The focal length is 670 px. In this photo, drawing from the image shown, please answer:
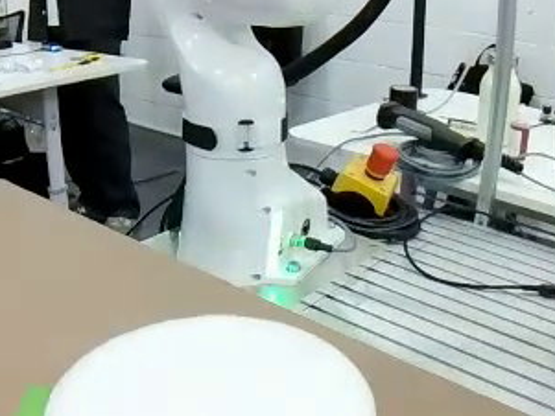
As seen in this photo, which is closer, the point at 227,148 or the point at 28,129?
the point at 227,148

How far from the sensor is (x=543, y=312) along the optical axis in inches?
27.70

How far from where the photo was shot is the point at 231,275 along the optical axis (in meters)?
0.722

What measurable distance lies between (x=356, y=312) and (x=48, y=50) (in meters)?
1.777

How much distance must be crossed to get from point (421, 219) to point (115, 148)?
1808 millimetres

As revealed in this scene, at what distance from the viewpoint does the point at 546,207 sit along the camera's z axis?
88.5cm

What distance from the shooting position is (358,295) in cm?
73.4

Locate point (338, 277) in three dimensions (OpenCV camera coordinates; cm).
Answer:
(7.1, 7.9, 76.9)

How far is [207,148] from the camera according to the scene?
0.687 metres

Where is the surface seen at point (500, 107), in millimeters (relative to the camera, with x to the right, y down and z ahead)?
(300, -134, 856)

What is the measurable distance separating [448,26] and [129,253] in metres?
2.284

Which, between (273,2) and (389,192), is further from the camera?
(389,192)

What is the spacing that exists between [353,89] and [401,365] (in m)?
2.560

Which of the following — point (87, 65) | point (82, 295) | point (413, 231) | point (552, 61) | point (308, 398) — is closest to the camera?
point (308, 398)

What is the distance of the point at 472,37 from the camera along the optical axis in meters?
2.483

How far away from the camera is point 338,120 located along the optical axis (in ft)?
3.943

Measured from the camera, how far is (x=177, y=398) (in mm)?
99

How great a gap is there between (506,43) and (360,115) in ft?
1.408

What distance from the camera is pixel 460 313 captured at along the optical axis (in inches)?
27.64

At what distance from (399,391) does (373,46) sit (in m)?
2.524

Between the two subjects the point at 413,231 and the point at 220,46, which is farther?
the point at 413,231

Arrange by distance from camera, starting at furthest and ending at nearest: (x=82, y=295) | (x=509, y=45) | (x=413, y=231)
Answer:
(x=413, y=231) → (x=509, y=45) → (x=82, y=295)

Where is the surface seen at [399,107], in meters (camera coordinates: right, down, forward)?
(0.202, -0.165, 1.085)
